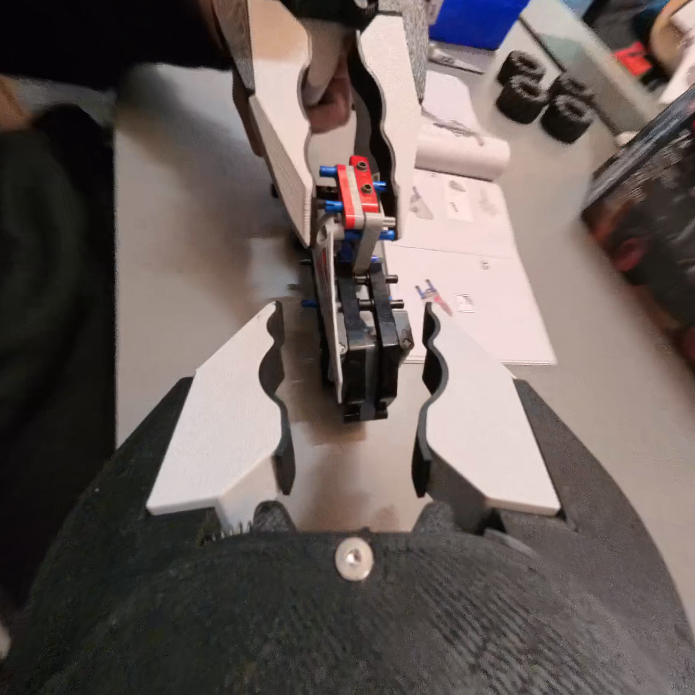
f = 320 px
[request] distance from point x=77, y=642 to point x=188, y=44, in meters? Tell me briefly.
[reply] Best guess: 0.31 metres.
[request] please estimate depth for point x=32, y=31
Use meters. Tell me briefly.
[reply] Looks like 0.21 metres.
[request] How far from the camera would you say point x=188, y=44 is, in meters? Answer in a sentence.
[reply] It's roughly 0.21 metres from the lens.
[request] I'm wondering how far point x=172, y=153 is from point x=7, y=9. Use meters. Answer in a sentence.
[reply] The distance is about 0.11 metres.
[request] Tell me the distance between the camera and point x=253, y=142. Use meters. Tell me briefly.
[reply] About 0.18 metres from the camera.
[request] Measured from the camera, is point x=172, y=153 farther than point x=77, y=642?
[reply] Yes.
[request] How much distance separates the camera from point x=7, y=9, in meters? Tell me briefly.
[reply] Estimated at 0.20 metres.
[request] Distance, point x=253, y=142 to point x=32, y=31, in meters? Tell me briefly.
[reply] Approximately 0.19 metres.
